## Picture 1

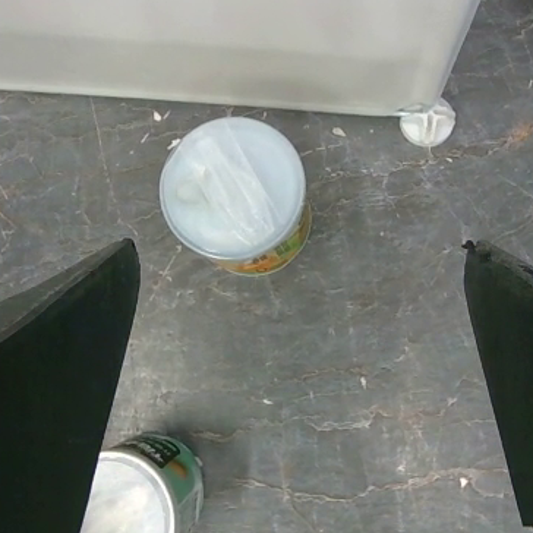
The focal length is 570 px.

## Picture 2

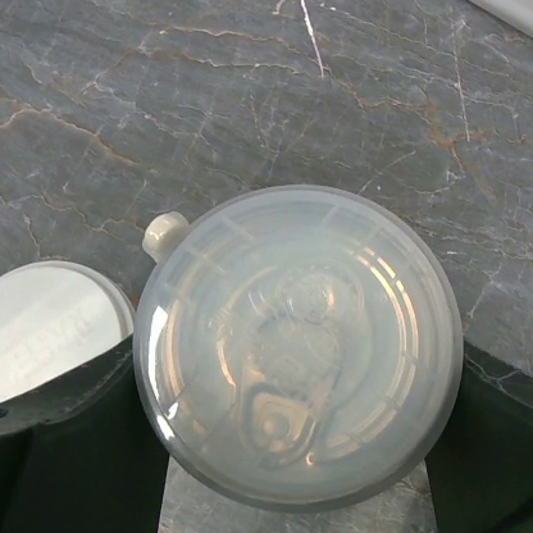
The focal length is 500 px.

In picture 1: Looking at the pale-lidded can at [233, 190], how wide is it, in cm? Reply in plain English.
Roughly 8 cm.
